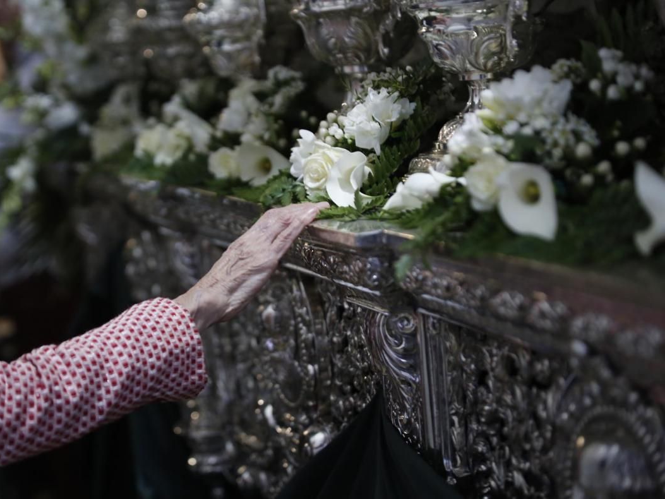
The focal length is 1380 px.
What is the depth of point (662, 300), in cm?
122.5
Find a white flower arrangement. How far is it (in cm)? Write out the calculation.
Pixel: (348, 147)
Opposite edges: (307, 196), (398, 93)
Apparent span = √((398 − 307)² + (196 − 93)²) = 137 px
Physical span ≈ 16.8 cm
Depth = focal length × physical span ÷ apparent span = 1380 × 16.8 ÷ 137 = 169.2 cm
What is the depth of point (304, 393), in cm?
192.9
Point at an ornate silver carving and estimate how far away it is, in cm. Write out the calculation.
Pixel: (400, 371)
Opposite edges: (391, 314), (415, 447)
Apparent span = √((415 − 391)² + (447 − 314)²) = 135 px
Physical span ≈ 16.1 cm
Depth = focal length × physical span ÷ apparent span = 1380 × 16.1 ÷ 135 = 164.6 cm
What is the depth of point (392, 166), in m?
1.660
